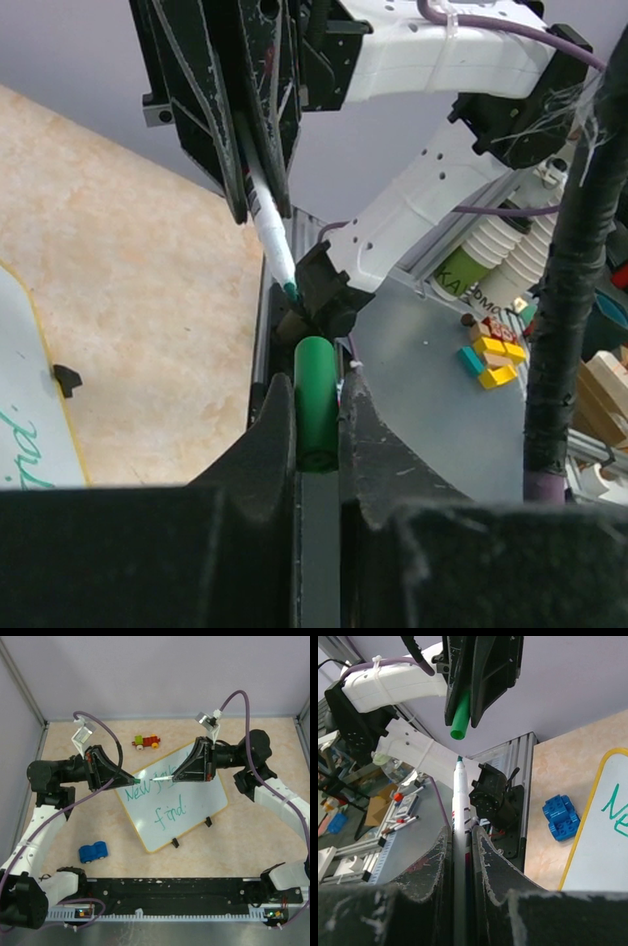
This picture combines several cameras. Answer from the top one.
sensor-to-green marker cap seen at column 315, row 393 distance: 134 millimetres
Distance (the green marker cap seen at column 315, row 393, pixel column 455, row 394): 765 millimetres
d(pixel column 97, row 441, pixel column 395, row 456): 468 millimetres
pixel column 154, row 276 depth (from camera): 674 millimetres
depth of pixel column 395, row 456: 93 millimetres
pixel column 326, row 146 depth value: 879 millimetres
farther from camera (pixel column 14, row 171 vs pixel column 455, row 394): pixel column 455, row 394
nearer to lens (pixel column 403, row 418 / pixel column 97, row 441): pixel column 97, row 441
